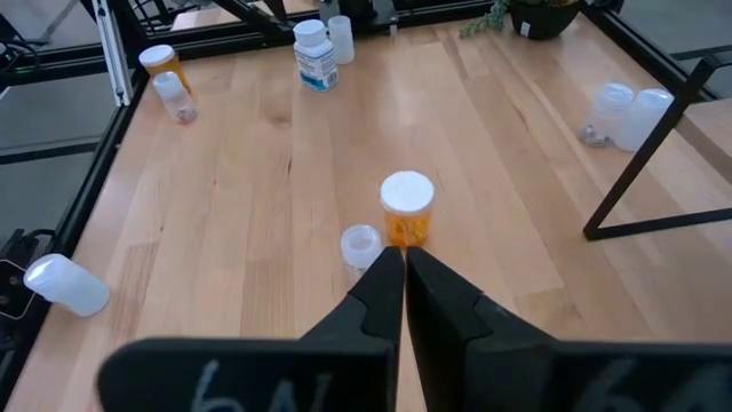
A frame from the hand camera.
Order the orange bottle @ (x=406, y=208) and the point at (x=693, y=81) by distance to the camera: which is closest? The point at (x=693, y=81).
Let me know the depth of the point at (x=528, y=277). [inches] 12.8 in.
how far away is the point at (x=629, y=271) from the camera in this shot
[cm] 32.0 cm.
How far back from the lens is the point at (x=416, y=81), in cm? 52.4 cm.
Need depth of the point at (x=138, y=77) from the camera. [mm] 589 mm.
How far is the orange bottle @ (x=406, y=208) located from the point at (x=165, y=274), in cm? 24.6 cm.
